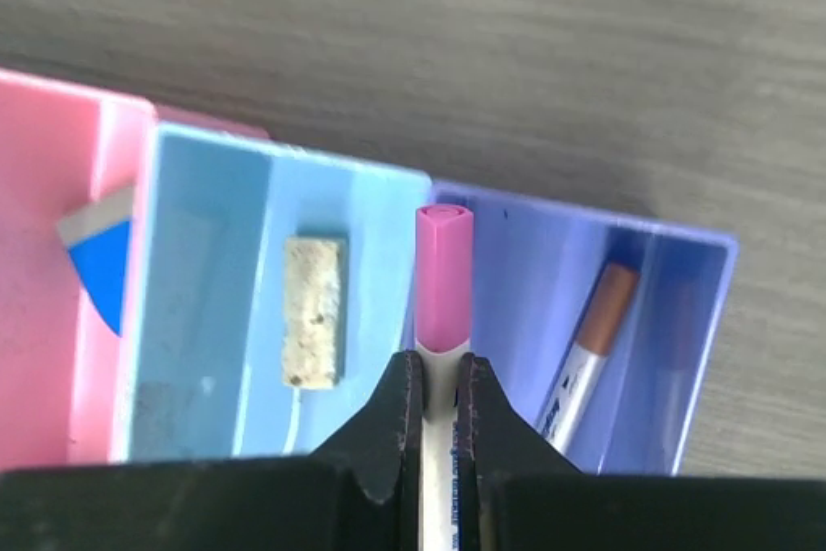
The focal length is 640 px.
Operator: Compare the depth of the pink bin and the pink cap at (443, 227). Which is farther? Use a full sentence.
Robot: Out of the pink bin and the pink cap at (443, 227), the one further from the camera is the pink bin.
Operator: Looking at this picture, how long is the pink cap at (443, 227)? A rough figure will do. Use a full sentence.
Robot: Measured end to end, the pink cap at (443, 227) is approximately 3 cm.
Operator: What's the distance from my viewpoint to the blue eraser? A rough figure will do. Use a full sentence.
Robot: The camera sees the blue eraser at a depth of 22 cm.
